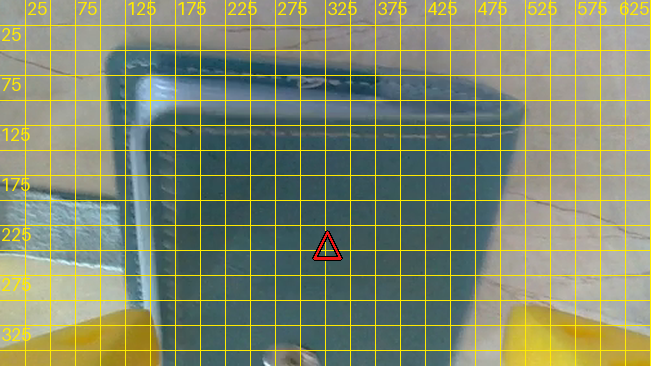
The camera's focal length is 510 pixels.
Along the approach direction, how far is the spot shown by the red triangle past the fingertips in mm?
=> Around 9 millimeters
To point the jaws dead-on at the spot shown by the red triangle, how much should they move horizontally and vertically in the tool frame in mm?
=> 0 millimeters to the left / 13 millimeters up
